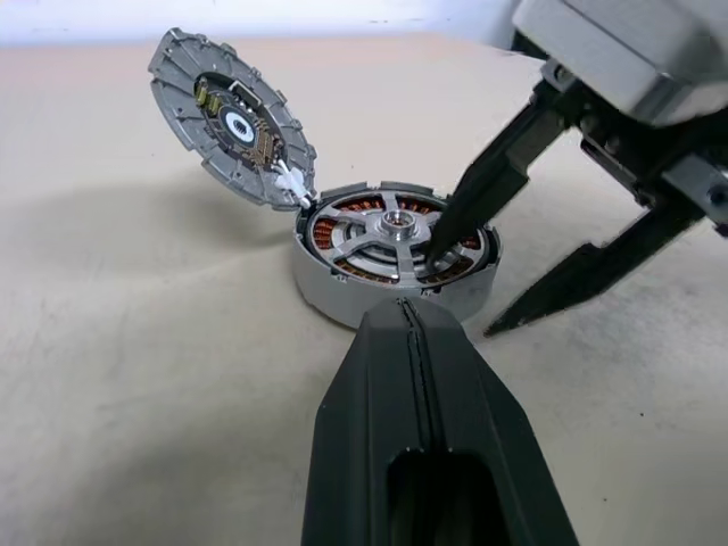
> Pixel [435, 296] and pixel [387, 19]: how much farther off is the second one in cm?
63.3
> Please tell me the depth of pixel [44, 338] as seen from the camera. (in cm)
16.5
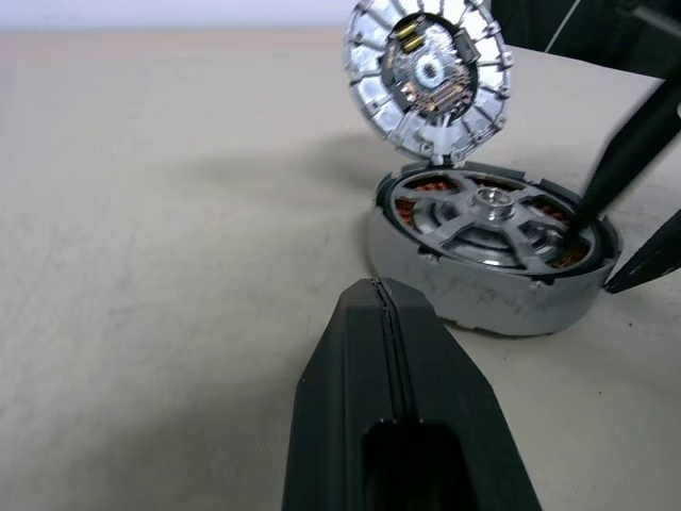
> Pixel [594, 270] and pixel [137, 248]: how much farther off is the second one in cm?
3.4
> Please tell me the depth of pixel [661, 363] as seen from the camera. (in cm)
14.0
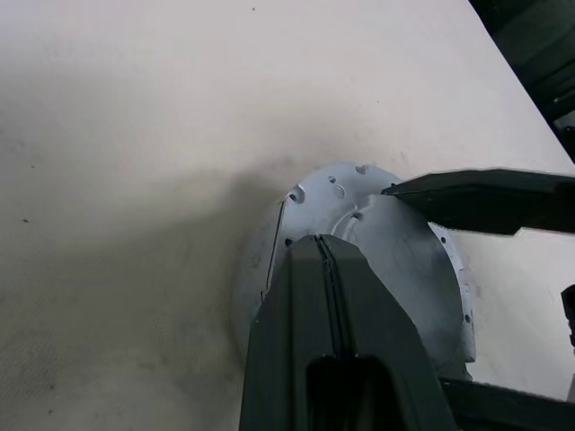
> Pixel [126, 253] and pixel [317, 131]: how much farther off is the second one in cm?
7.7
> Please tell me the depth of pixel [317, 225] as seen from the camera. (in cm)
11.4
